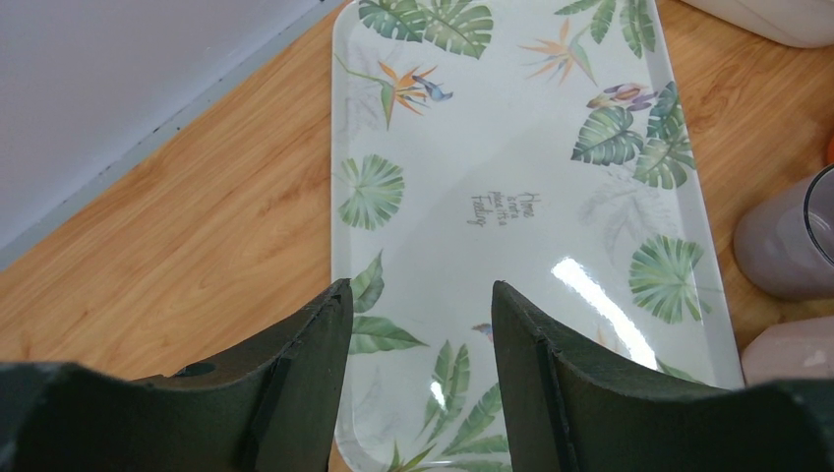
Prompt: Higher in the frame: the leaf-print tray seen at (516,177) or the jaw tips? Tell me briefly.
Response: In the frame, the leaf-print tray seen at (516,177) appears higher than the jaw tips.

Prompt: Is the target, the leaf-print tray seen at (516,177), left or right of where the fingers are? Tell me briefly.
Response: Right.

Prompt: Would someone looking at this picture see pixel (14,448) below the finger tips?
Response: Yes.

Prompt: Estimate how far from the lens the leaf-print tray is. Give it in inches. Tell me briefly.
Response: I'd estimate 14.7 inches.

